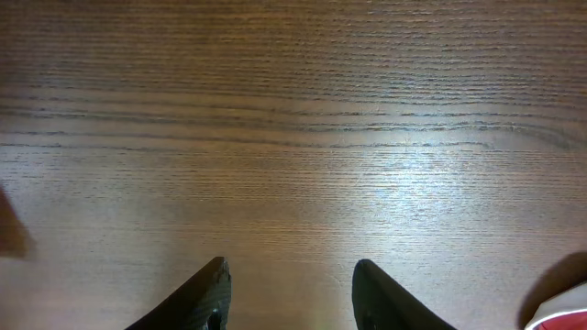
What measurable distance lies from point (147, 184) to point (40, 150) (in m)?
0.064

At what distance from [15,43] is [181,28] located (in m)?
0.083

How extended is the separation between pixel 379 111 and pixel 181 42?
4.20 inches

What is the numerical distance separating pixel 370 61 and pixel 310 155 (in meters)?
0.061

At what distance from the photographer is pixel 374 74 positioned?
14.9 centimetres

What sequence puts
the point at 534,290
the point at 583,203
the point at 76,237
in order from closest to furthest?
the point at 583,203, the point at 76,237, the point at 534,290

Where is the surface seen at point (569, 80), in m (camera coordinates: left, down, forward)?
(-0.140, -0.042, 0.149)

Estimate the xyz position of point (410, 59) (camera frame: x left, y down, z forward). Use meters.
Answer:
(-0.058, -0.051, 0.145)

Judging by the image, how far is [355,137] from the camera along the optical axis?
17.0 cm

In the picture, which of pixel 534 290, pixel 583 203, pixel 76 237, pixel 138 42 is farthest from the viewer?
pixel 534 290

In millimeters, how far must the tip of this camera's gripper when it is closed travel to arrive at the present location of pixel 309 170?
94

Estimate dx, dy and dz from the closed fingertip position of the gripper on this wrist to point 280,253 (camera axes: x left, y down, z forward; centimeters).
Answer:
(0.8, 3.4, 13.3)

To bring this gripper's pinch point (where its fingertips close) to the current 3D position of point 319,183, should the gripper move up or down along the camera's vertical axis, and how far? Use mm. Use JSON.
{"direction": "up", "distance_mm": 22}

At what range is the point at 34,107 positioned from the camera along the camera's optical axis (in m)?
0.163

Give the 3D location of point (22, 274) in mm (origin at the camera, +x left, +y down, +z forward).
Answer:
(227, 94, 250)

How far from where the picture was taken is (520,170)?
18.0 centimetres

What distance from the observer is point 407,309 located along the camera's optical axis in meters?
0.062

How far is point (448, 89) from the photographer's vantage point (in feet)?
0.502

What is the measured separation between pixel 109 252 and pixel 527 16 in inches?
11.85

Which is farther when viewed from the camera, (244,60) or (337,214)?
(337,214)

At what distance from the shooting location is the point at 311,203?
0.650 feet

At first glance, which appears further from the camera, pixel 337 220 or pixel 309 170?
pixel 337 220

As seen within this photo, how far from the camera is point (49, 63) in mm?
149

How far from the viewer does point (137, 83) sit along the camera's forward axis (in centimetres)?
15.5

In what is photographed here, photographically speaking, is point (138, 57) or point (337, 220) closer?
point (138, 57)

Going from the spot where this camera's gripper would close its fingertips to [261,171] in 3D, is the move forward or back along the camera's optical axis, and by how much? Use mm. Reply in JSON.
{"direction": "forward", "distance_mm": 90}

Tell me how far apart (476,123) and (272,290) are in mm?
198
